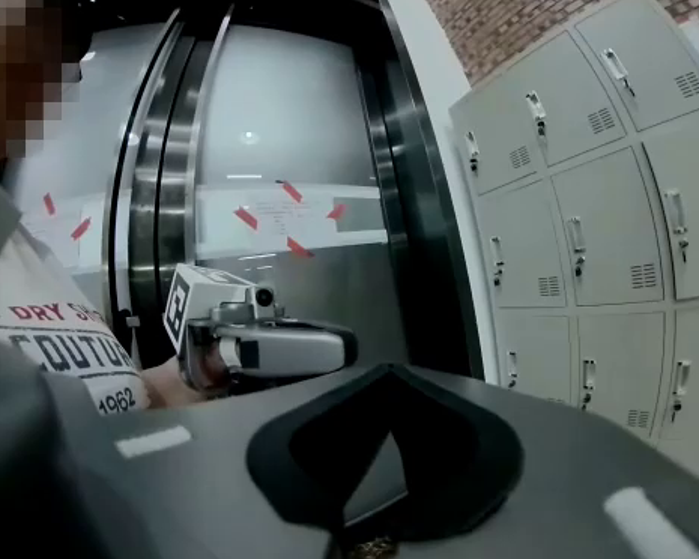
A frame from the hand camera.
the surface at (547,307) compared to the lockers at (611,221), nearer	The lockers at (611,221).
